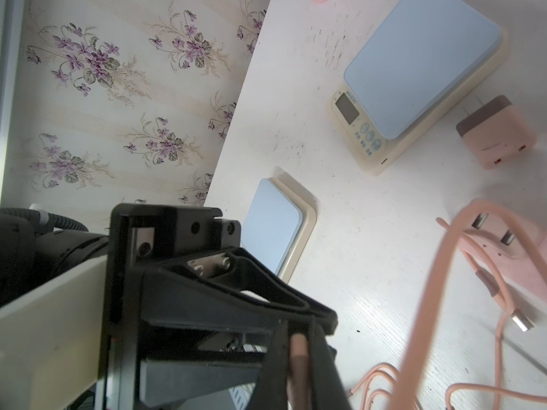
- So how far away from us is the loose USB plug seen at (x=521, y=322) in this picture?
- ~17.9 cm
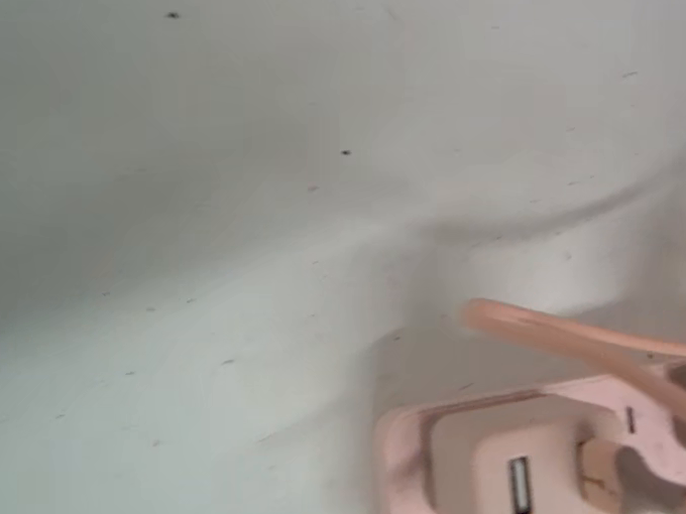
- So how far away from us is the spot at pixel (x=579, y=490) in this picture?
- ~15.3 cm
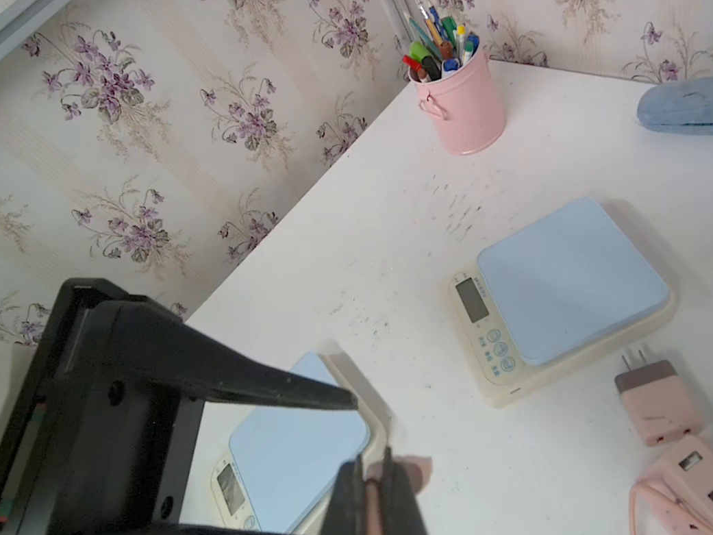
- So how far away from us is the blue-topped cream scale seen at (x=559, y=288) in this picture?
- ~40.2 cm
